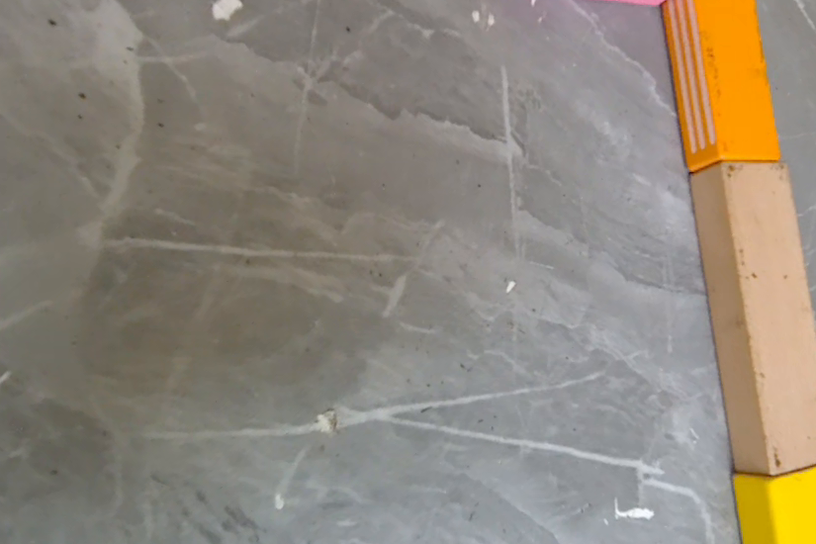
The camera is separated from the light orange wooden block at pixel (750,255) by 20 centimetres.
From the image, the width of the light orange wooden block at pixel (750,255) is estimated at 3 centimetres.
